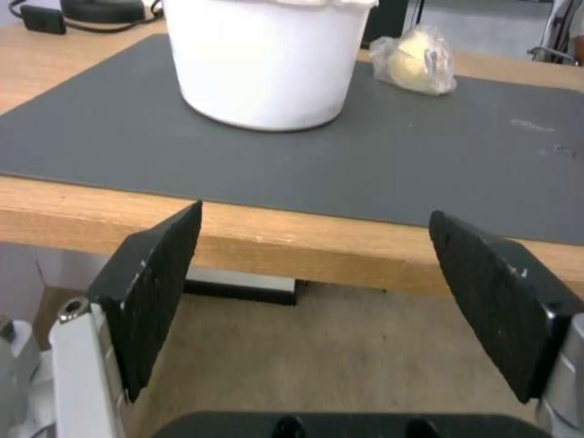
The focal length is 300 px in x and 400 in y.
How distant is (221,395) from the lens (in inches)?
37.46

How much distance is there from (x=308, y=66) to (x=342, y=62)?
0.043 meters

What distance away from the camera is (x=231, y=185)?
0.749 feet

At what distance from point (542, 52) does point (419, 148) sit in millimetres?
2220

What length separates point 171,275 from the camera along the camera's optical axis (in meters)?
0.101

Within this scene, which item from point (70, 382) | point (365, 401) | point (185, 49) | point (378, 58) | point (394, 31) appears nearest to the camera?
point (70, 382)

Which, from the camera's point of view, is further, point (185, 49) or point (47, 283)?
point (47, 283)

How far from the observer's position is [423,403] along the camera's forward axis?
3.275 feet

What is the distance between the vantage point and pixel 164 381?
959mm

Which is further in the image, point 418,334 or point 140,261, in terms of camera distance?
point 418,334

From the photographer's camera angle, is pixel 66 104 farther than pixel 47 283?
No

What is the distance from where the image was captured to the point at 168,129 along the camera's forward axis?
0.917 ft

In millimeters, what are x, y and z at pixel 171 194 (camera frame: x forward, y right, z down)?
(214, -87, -14)

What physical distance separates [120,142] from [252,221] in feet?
0.462

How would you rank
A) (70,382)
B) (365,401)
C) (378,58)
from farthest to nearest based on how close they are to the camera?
1. (365,401)
2. (378,58)
3. (70,382)

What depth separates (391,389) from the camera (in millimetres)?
1017

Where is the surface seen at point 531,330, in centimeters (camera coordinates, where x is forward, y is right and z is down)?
(7.7, 6.4, 2.2)

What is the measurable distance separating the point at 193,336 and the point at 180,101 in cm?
88.8

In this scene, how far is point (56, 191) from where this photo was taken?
8.12 inches

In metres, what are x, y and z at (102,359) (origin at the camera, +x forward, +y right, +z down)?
(0.067, -0.043, 0.024)

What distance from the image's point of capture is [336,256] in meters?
0.199

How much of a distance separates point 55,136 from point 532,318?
32.4 centimetres

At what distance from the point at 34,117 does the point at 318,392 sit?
0.937 m
